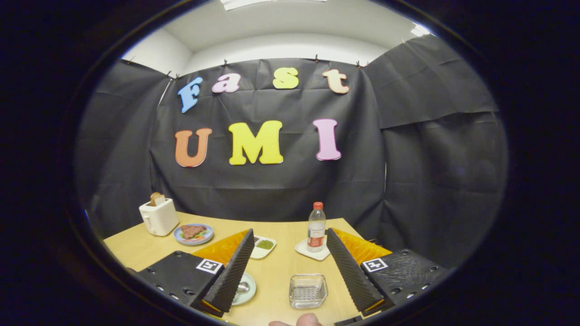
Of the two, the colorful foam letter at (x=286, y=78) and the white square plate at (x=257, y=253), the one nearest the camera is the white square plate.
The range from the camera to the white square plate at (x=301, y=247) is 0.48m.
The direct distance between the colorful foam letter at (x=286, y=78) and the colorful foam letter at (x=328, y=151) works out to 0.69m.
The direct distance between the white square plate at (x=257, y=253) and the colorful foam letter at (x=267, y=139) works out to 0.73m.
